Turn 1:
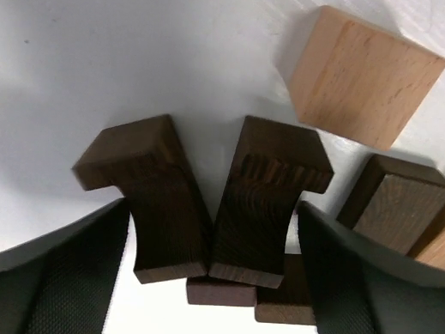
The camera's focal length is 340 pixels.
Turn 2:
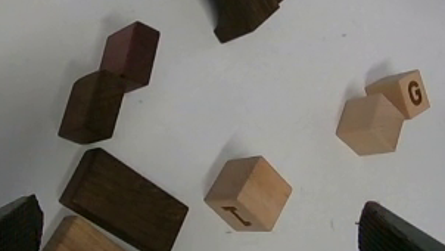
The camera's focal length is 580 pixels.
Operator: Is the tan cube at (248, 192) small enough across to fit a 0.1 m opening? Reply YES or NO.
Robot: YES
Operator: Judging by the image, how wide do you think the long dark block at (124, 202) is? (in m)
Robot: 0.03 m
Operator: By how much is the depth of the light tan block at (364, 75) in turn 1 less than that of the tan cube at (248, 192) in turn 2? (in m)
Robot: 0.22 m
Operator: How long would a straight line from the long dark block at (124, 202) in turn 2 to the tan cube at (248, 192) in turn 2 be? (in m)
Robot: 0.07 m
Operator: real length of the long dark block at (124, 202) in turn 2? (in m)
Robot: 0.06 m
